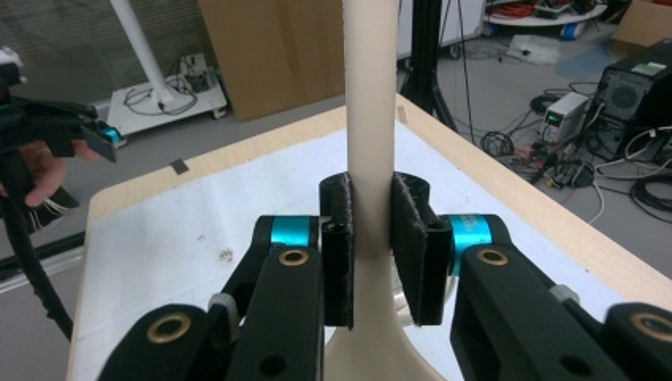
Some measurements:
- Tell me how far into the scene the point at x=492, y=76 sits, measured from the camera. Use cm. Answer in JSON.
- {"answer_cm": 208}
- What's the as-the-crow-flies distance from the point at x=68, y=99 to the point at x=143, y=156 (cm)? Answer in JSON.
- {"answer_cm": 90}
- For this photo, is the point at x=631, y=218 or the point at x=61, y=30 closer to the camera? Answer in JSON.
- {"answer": "point at x=631, y=218"}
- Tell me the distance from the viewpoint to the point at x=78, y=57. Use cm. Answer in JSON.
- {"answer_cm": 206}
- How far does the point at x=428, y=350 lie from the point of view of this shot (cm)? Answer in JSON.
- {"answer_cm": 31}
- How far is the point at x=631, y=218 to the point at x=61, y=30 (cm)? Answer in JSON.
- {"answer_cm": 290}
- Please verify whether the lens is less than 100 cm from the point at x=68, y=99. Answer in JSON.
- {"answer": false}
